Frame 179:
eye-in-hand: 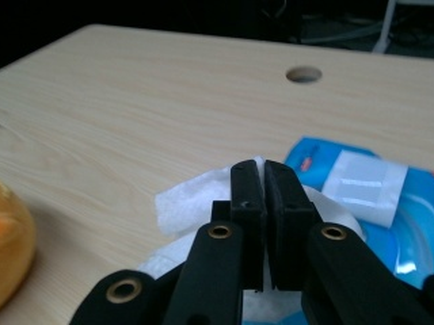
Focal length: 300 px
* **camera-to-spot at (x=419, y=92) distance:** 337 mm.
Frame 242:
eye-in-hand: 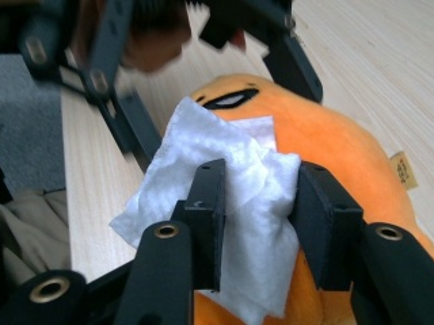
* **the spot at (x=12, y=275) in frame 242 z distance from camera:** 256 mm.
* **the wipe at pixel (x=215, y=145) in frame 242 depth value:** 102 mm.
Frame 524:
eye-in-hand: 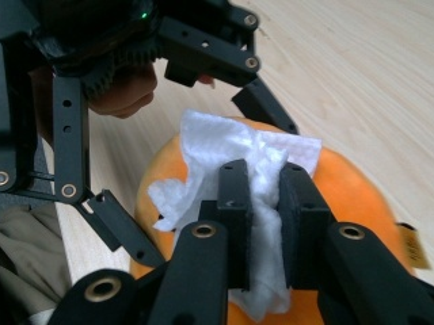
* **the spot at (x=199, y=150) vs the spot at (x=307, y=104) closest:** The spot at (x=199, y=150).
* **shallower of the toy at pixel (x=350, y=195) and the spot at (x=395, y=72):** The toy at pixel (x=350, y=195).
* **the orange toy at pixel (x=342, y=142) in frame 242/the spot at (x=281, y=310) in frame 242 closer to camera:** The spot at (x=281, y=310) in frame 242.
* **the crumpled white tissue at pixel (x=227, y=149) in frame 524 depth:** 106 mm.
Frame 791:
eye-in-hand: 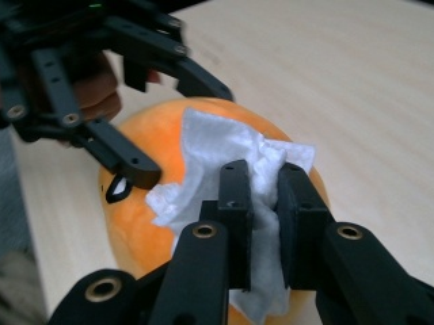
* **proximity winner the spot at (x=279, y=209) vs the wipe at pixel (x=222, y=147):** The spot at (x=279, y=209).
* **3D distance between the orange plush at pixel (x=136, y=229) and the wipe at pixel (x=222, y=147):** 45 mm.
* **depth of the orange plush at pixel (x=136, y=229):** 113 mm.
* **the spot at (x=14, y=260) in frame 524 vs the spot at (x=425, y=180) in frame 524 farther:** The spot at (x=14, y=260) in frame 524.
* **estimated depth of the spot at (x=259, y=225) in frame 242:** 88 mm.
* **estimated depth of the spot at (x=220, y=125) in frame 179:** 352 mm.
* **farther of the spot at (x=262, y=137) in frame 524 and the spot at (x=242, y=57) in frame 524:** The spot at (x=242, y=57) in frame 524.
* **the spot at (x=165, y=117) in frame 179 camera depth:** 383 mm.
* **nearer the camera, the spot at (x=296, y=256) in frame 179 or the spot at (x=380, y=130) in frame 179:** The spot at (x=296, y=256) in frame 179.
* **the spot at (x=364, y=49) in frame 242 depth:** 331 mm.
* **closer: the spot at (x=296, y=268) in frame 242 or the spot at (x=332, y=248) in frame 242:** The spot at (x=332, y=248) in frame 242.
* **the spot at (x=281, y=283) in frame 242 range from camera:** 85 mm.
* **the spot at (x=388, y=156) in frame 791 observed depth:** 257 mm.
